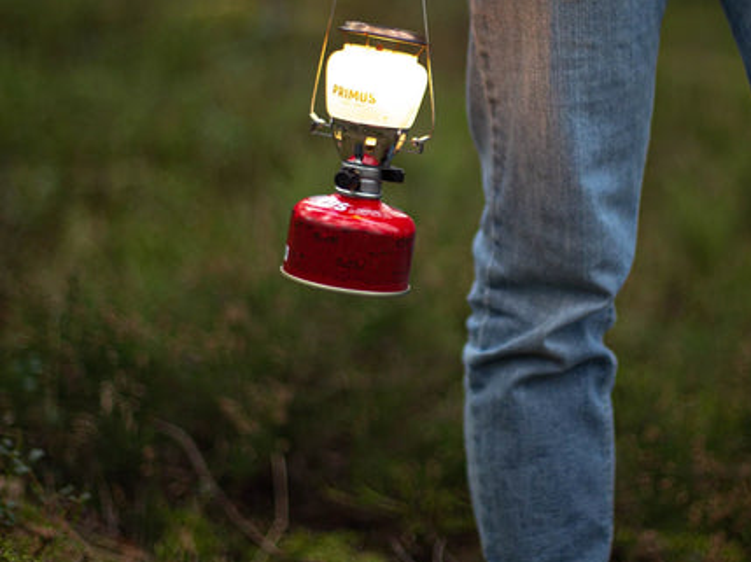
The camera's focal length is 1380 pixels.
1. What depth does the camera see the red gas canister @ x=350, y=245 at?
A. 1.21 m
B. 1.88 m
A. 1.21 m
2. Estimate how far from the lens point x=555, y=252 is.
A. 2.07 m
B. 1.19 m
B. 1.19 m
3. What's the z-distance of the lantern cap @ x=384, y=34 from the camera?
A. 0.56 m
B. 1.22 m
B. 1.22 m
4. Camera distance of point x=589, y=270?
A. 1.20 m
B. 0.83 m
A. 1.20 m
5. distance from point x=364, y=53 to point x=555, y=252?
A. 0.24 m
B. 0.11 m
A. 0.24 m
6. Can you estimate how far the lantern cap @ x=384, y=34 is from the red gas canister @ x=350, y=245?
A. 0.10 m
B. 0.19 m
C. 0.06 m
B. 0.19 m
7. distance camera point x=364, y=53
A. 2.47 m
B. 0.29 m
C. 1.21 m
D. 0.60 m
C. 1.21 m
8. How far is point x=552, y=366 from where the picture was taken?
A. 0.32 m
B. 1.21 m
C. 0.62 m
B. 1.21 m
